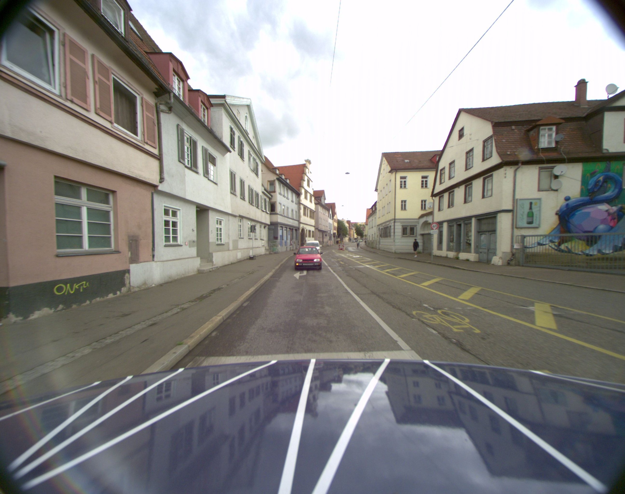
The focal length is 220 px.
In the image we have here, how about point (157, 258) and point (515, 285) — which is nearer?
point (157, 258)

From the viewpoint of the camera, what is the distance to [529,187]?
14010 mm

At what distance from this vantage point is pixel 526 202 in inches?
551

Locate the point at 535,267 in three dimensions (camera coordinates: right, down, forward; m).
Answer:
(13.40, 1.10, 13.27)

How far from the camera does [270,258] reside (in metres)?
21.3

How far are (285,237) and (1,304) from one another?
26173 millimetres

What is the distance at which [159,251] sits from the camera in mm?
8522

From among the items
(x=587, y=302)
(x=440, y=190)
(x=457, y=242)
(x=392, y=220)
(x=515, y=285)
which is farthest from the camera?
(x=392, y=220)

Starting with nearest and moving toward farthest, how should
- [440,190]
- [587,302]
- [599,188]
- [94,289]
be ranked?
[94,289] < [587,302] < [599,188] < [440,190]

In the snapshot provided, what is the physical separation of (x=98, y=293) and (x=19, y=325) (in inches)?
64.6

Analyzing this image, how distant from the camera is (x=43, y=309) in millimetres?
4750

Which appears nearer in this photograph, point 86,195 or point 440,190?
point 86,195

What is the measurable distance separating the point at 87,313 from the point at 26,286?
1358mm

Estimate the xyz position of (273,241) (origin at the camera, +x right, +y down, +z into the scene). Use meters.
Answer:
(-5.14, -1.04, 27.93)

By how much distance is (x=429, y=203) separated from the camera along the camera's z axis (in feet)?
92.9

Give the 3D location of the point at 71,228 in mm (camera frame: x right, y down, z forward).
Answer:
(-6072, -517, 5501)

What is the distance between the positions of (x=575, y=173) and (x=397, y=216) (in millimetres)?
16163

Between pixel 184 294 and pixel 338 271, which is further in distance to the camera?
pixel 338 271

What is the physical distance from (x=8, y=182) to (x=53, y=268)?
187 cm

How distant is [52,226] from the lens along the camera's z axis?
5032 mm

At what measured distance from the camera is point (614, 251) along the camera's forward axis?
13.4 meters

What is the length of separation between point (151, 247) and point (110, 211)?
5.80 ft

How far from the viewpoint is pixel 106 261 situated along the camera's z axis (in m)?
6.21
